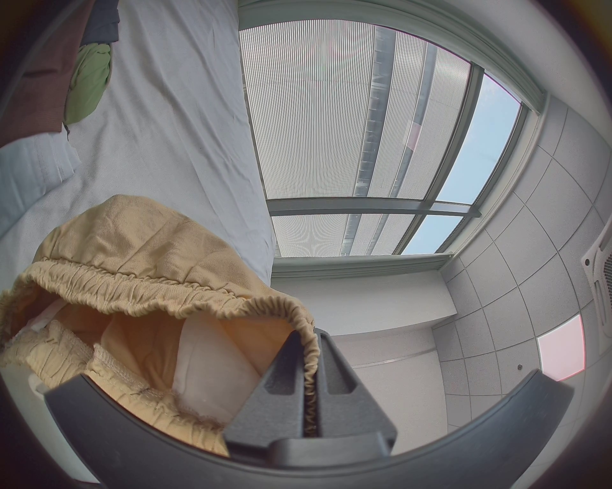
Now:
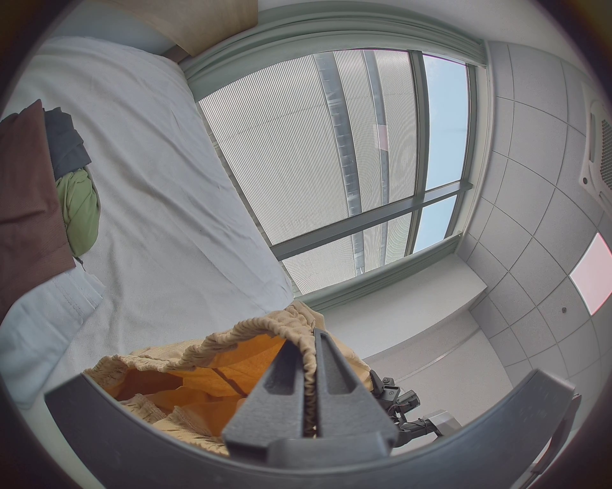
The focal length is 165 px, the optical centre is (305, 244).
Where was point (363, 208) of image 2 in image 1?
[369, 194]
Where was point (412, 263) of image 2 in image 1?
[396, 264]
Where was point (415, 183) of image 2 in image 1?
[427, 190]
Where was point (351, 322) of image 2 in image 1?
[320, 299]
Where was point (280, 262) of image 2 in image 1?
[271, 217]
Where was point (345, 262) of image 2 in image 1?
[333, 240]
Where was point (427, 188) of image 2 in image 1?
[438, 199]
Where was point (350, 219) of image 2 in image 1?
[352, 199]
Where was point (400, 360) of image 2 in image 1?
[353, 350]
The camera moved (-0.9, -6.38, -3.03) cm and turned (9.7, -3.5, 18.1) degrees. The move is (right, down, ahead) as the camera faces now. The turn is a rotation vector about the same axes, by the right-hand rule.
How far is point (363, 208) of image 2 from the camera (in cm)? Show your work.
Same point in image 1: (369, 194)
Lens distortion: small
Without the rotation = (369, 194) rotated by (-9.7, 3.5, -18.1) degrees = (363, 204)
Disparity in y = 204 - 208 = -4 px, too small to triangulate
Estimated depth: about 156.6 cm
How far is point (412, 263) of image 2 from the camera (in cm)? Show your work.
Same point in image 1: (396, 264)
Lens distortion: too large to triangulate
Estimated depth: about 198.9 cm
